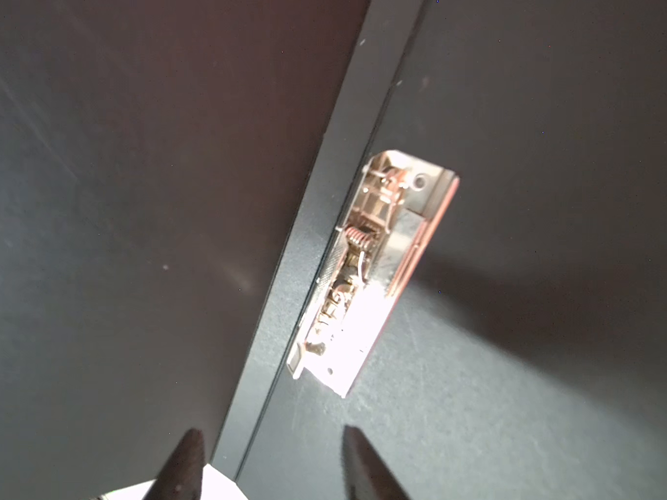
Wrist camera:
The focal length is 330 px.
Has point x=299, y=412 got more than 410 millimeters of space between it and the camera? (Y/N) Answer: N
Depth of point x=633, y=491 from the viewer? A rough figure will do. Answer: 114 millimeters
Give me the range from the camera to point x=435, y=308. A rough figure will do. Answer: 133 millimeters
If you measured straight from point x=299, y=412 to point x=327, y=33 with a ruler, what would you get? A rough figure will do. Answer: 159 millimeters
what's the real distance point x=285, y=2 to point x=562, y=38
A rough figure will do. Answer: 81 millimeters
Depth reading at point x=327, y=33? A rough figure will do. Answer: 121 millimeters
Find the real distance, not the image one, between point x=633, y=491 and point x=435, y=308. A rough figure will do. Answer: 70 millimeters
